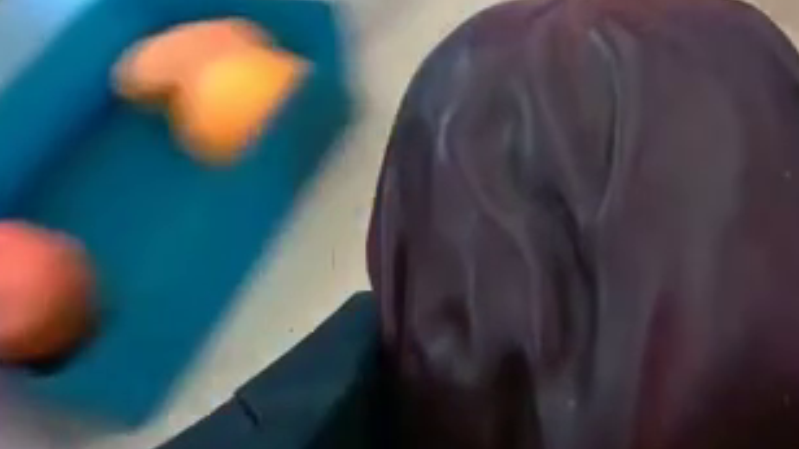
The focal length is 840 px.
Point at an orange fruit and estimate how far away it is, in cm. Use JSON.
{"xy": [226, 99], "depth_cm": 45.3}
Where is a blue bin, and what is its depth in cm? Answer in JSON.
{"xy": [60, 159], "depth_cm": 52.7}
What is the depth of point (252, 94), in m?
0.454
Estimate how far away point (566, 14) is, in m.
0.090
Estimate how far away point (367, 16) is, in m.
0.585
